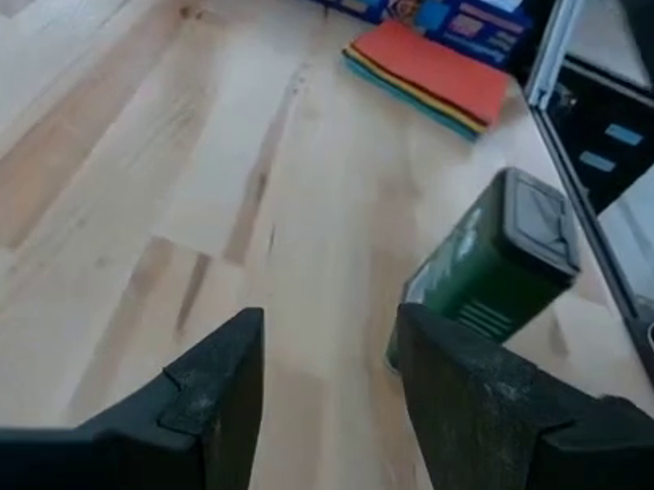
Prompt: Distance from camera to pixel (513, 130) minus distance to pixel (235, 456): what is it?
[A] 56.2 centimeters
[B] 40.0 centimeters
[C] 79.0 centimeters
[D] 28.4 centimeters
Response: B

Prompt: Distance from camera to pixel (363, 209) minus distance to pixel (144, 183): what is it?
[A] 5.8 centimeters
[B] 11.7 centimeters
[C] 23.5 centimeters
Response: A

Prompt: Distance from camera to pixel (182, 18) minus distance to pixel (505, 411): what is it?
[A] 31.4 centimeters
[B] 61.6 centimeters
Response: A

Prompt: Compute the depth of pixel (250, 39) in camera coordinates.
[A] 39.7 centimeters
[B] 75.0 centimeters
Response: A

